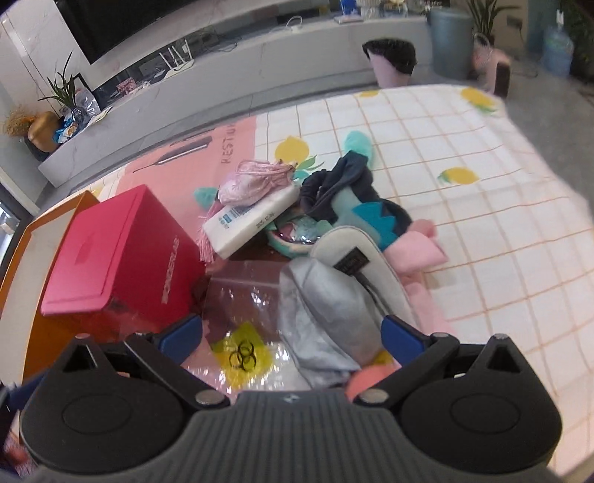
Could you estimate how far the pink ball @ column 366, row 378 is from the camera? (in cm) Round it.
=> approx. 17 centimetres
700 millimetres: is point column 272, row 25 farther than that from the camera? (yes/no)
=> yes
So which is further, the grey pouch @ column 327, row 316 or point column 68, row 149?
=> point column 68, row 149
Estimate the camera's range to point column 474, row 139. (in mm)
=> approx. 297 millimetres
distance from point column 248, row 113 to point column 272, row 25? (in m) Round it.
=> approx. 0.68 metres
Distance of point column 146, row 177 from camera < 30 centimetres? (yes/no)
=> no
